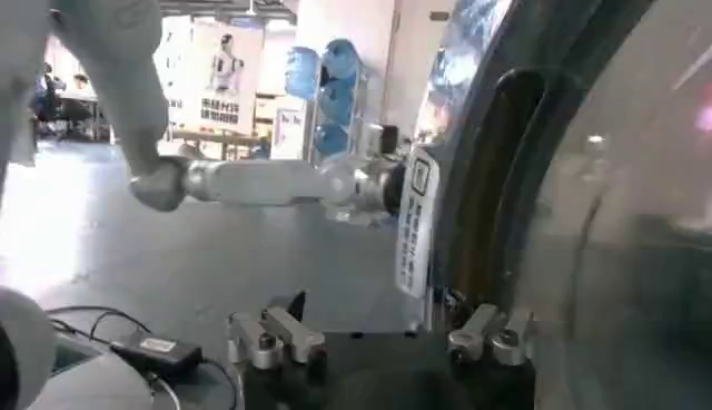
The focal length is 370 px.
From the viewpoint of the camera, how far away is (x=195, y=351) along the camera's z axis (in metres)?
0.607

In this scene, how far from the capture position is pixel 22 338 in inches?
13.23

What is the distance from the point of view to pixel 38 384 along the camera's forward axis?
35.1 cm

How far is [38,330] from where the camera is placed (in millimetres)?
357
